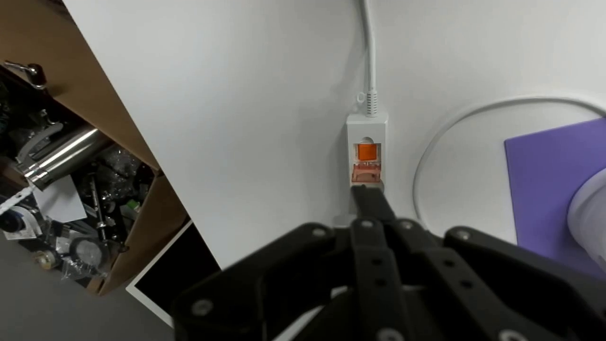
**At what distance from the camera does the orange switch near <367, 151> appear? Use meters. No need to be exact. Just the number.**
0.41

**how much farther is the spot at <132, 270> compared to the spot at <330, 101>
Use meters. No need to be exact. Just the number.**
0.66

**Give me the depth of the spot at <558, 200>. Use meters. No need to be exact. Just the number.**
0.42

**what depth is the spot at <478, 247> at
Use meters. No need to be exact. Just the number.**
0.11

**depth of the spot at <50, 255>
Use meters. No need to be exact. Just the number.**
1.01

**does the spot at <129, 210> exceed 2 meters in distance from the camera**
No.

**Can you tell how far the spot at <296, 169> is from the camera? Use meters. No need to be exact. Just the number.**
0.48

